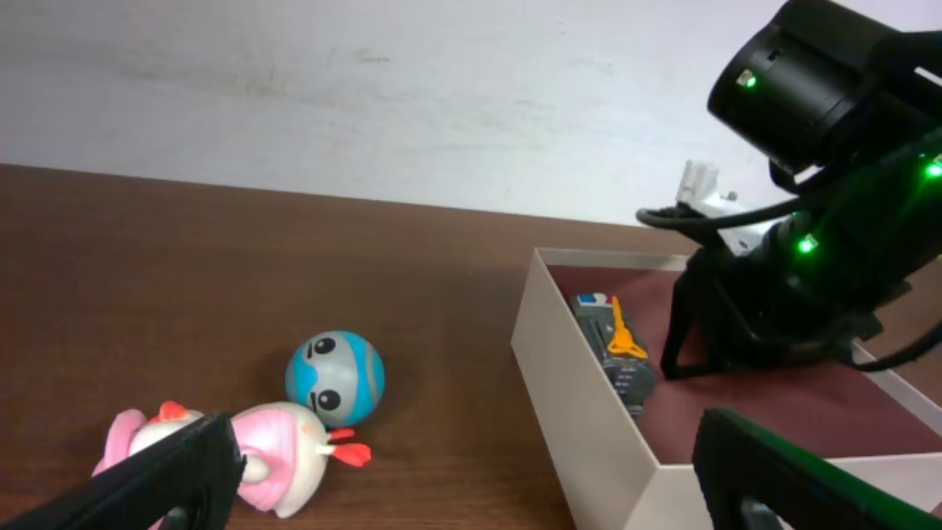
Q: If the pink-white duck toy at (283, 436) slid straight toward the gripper, which way would it move across this image, left or right?
A: right
Q: Sideways bump of the blue toy at (334, 382) with the gripper: trailing edge is right or left, camera view?
A: right
Q: Where would you grab the pink-white duck toy at (283, 436), its left or right side, to pull it out toward the nearest side edge of the image?
A: left
